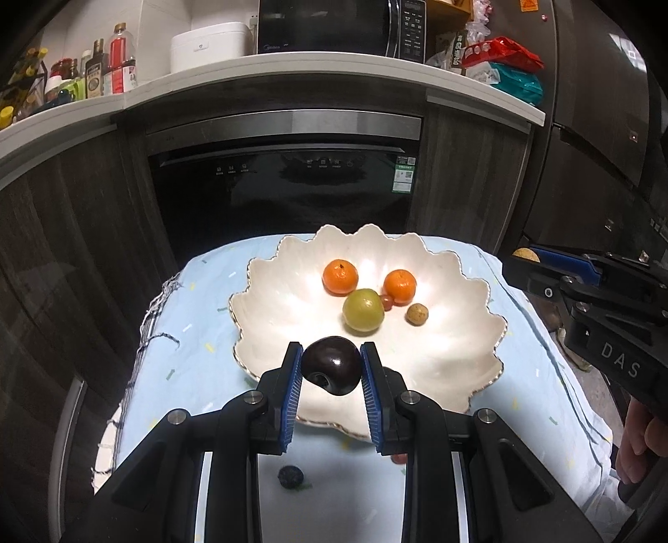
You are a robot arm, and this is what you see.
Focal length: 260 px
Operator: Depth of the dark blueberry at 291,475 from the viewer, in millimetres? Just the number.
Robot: 164
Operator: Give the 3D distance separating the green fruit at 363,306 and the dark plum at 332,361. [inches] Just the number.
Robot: 6.5
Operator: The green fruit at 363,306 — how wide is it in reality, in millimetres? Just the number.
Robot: 43
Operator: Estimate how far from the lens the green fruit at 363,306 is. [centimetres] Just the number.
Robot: 26.7
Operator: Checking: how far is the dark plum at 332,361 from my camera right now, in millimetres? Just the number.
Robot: 105
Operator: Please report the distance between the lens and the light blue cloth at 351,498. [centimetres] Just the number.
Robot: 15.7
